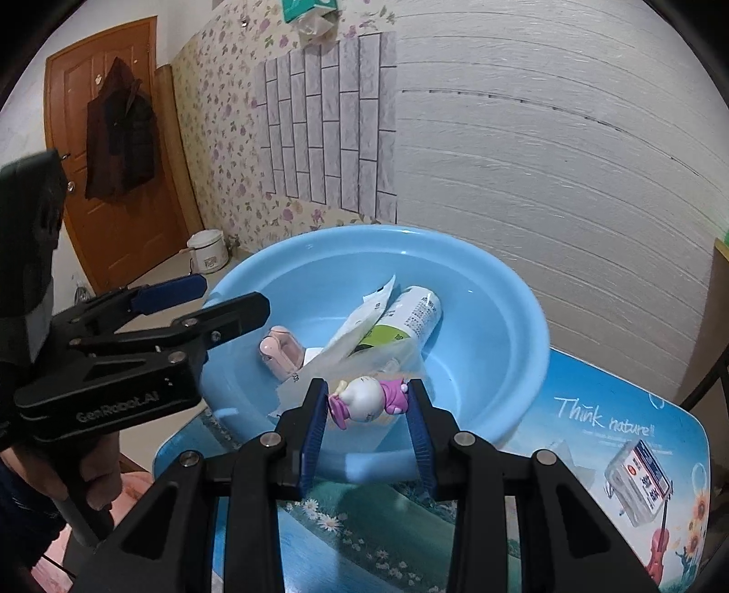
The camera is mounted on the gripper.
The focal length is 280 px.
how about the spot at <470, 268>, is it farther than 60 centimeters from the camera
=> no
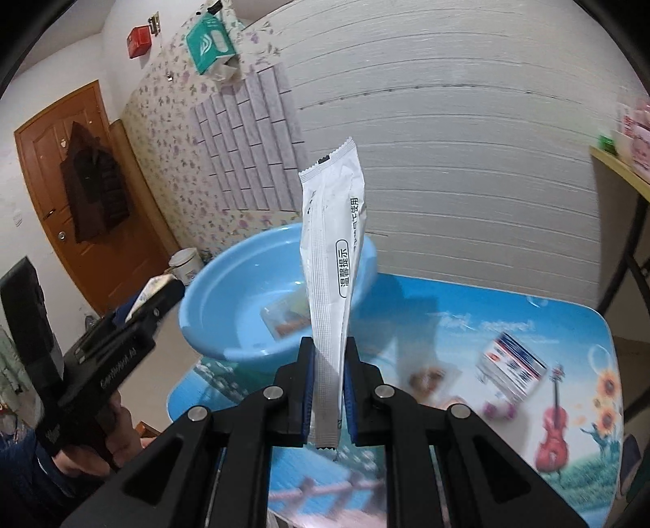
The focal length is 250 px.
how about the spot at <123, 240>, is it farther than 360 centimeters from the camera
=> no
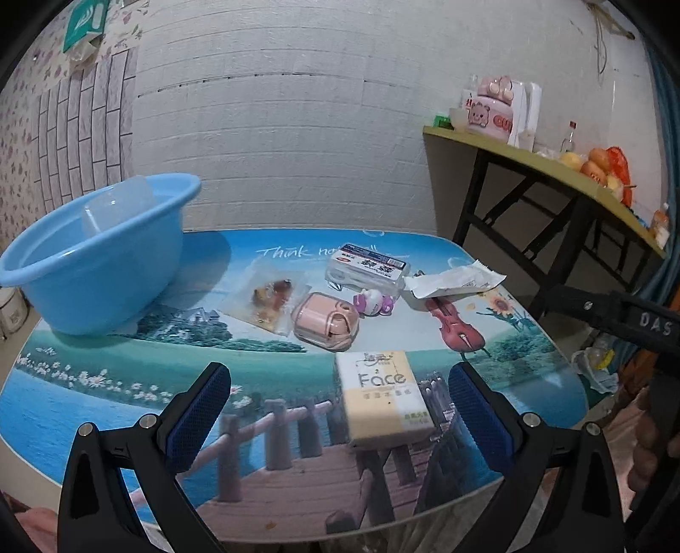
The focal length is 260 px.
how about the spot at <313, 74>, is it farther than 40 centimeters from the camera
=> yes
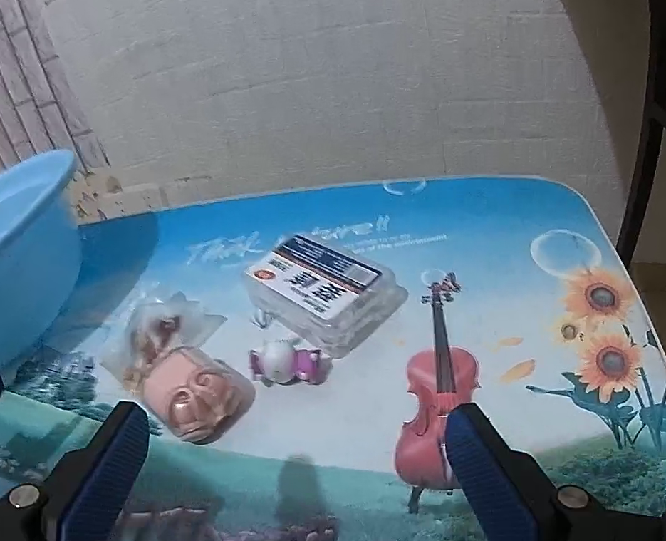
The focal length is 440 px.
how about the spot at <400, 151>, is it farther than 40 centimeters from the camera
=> yes
